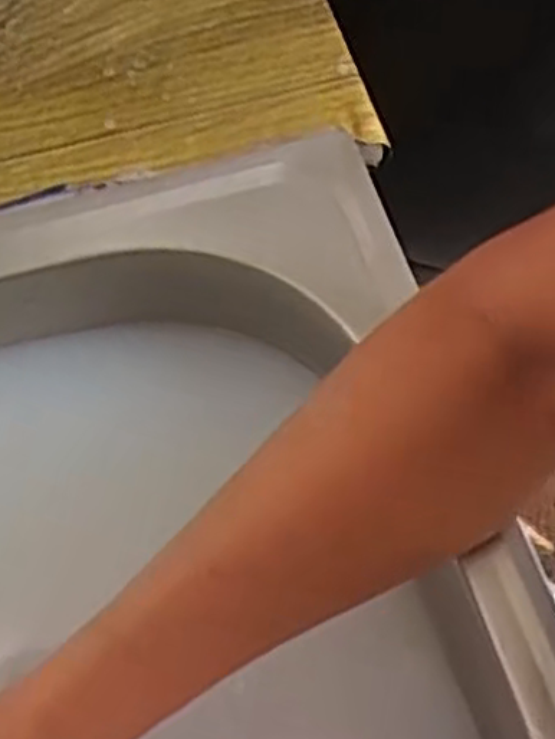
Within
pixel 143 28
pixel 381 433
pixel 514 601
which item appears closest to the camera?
pixel 381 433

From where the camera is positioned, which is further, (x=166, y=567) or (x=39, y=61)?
(x=39, y=61)

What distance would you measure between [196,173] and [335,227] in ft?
0.220

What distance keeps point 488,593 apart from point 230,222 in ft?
0.599

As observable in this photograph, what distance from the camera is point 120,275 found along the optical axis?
0.434 metres

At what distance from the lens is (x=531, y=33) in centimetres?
77.0

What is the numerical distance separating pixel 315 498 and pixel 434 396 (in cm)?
5.0

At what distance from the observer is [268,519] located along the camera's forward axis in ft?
1.057

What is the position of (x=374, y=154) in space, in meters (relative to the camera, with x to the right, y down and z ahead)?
(0.045, -0.099, 0.455)

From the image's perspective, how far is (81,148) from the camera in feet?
1.469

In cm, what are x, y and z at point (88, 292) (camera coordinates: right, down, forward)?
(-8.2, -3.4, 43.8)

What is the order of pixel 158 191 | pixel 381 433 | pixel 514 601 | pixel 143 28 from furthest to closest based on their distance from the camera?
1. pixel 143 28
2. pixel 158 191
3. pixel 514 601
4. pixel 381 433

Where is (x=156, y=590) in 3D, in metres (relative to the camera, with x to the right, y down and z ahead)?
(-0.038, 0.069, 0.321)

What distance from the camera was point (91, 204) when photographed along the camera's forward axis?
43.0cm

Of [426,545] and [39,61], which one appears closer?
[426,545]

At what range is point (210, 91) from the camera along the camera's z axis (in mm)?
460

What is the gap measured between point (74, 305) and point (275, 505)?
164 mm

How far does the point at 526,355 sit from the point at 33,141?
0.823 feet

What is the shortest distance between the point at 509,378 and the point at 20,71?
0.930 ft

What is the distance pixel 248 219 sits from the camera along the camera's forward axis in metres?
0.428

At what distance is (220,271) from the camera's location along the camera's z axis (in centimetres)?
43.2

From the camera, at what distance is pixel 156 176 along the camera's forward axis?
43.7 centimetres

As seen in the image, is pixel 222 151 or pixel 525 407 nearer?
pixel 525 407
